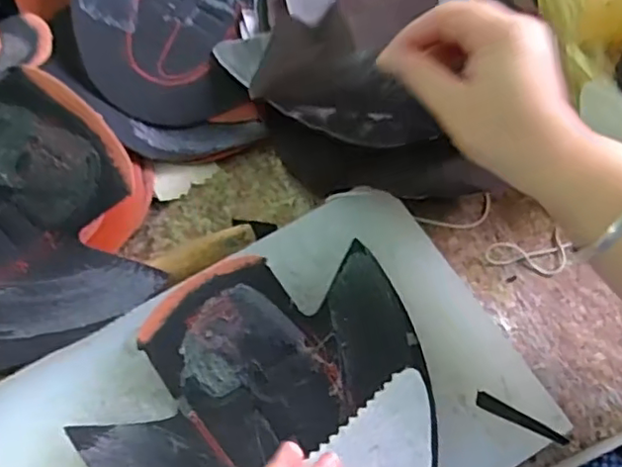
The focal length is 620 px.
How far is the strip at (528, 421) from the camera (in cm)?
34.3
